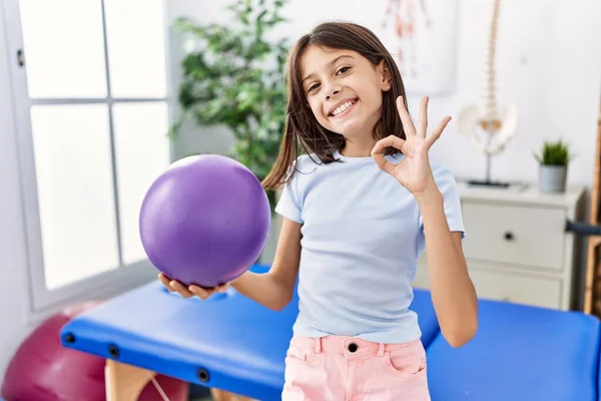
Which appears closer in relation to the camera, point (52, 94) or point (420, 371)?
point (420, 371)

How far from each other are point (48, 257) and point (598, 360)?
194cm

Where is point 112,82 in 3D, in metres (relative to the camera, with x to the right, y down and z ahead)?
(-0.82, -0.51, 2.57)

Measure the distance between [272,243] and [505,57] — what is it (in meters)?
1.41

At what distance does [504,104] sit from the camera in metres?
2.59

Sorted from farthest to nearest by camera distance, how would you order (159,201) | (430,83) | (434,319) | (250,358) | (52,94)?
1. (430,83)
2. (52,94)
3. (434,319)
4. (250,358)
5. (159,201)

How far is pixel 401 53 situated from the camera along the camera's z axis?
2801 millimetres

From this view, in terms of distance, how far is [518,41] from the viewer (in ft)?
8.55

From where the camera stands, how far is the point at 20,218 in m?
2.15

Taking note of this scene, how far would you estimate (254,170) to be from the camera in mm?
2635

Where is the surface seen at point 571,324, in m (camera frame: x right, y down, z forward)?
(0.75, 0.34, 1.62)

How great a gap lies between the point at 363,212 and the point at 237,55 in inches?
71.6

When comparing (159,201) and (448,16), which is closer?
(159,201)

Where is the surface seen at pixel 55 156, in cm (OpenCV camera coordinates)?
(-97, -17, 233)

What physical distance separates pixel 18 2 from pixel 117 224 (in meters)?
1.00

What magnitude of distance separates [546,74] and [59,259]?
2202 mm

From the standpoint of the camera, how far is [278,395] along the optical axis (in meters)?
1.29

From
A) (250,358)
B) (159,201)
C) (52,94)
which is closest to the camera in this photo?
(159,201)

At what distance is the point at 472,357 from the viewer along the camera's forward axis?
144 cm

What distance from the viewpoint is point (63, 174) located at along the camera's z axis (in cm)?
237

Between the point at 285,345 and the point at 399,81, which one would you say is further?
the point at 285,345

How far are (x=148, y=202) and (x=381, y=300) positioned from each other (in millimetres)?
447

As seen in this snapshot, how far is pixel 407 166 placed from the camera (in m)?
0.90
